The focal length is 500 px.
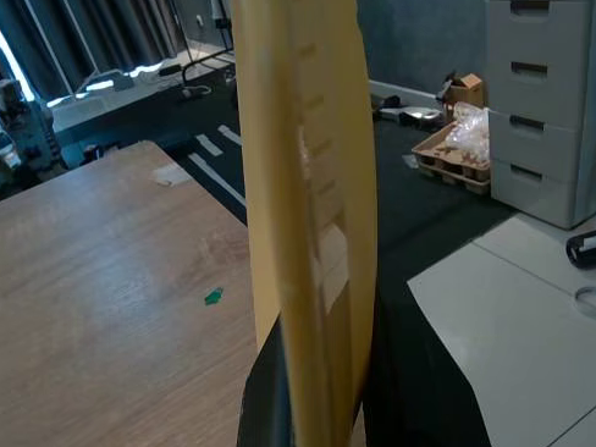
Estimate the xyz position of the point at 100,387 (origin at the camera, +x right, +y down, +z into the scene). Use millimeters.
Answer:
(-108, 90, 272)

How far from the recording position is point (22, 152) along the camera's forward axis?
1.449 m

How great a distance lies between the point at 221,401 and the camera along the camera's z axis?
246 millimetres

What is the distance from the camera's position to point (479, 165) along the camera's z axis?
1.561 m

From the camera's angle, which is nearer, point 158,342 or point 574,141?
point 158,342

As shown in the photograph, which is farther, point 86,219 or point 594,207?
point 594,207

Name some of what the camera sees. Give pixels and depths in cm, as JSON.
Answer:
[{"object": "plate", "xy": [297, 170], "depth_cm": 7.1}]

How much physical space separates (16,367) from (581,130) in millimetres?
1283

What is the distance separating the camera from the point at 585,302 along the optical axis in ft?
3.800

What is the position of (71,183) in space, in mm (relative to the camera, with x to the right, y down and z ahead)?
(-246, -43, 536)

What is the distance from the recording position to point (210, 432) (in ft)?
0.759

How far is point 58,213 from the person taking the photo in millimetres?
484

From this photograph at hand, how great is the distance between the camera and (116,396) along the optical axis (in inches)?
10.41

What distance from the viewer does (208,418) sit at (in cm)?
23.8

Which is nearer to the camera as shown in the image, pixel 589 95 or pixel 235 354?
pixel 235 354

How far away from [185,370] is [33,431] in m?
0.084

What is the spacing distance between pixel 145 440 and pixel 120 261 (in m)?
0.172

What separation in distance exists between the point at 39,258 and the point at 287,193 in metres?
0.409
